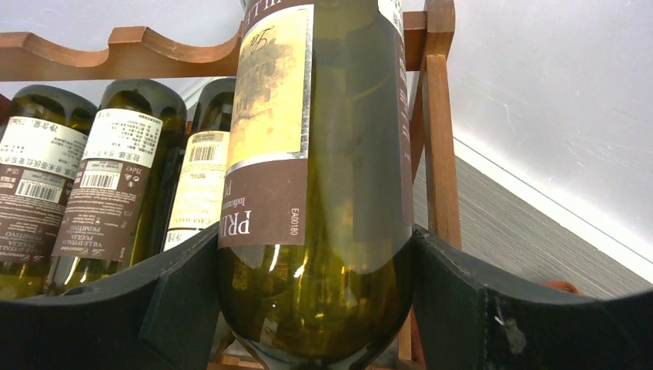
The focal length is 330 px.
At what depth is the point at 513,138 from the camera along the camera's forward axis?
1.298 ft

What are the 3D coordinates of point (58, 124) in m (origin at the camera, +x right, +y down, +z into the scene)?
(-0.241, -0.059, 0.301)

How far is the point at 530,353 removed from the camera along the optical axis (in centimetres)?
4.5

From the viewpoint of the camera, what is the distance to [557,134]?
1.139ft

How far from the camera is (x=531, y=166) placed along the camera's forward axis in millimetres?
404

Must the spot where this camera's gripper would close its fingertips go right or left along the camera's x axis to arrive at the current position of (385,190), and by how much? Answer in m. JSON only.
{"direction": "right", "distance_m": 0.024}

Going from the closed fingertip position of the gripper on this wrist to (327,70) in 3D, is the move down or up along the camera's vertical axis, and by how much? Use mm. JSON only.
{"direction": "up", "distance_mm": 59}

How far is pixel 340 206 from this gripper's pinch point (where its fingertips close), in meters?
0.047

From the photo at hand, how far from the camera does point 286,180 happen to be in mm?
108

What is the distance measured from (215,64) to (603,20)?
29.2 centimetres

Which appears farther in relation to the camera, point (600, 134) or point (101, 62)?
point (600, 134)

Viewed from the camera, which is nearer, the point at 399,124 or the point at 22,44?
the point at 399,124

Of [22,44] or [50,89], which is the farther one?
[50,89]

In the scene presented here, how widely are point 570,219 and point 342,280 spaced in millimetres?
414

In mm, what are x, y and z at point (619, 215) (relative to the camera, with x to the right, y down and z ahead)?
(326, 29, 362)

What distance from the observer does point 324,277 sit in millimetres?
99

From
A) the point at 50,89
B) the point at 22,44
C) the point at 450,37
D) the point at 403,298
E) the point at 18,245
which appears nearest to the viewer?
the point at 403,298

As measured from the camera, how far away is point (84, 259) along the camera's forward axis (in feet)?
0.802

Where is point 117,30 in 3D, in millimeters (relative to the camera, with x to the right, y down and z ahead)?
(-143, -111, 230)

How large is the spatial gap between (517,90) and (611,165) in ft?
0.382

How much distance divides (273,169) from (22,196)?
286 mm

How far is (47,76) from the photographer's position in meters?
0.266

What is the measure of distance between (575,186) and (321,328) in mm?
407

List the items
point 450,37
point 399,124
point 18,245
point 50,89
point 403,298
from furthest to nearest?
point 50,89
point 18,245
point 450,37
point 399,124
point 403,298

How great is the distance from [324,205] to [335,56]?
0.054 metres

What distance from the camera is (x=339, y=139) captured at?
110mm

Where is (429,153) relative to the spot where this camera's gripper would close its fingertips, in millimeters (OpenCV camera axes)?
(61, -38, 32)
